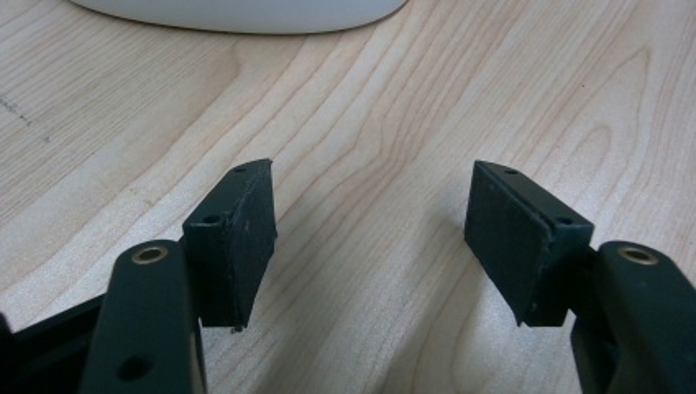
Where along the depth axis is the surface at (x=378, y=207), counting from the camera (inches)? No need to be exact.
4 inches
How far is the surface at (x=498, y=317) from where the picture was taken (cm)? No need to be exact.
10 centimetres
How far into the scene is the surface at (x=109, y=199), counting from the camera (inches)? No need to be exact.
4 inches
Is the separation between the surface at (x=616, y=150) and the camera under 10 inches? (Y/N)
Y
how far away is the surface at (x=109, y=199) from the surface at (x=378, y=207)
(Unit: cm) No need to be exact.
9 centimetres
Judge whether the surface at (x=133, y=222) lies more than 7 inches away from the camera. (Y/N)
N
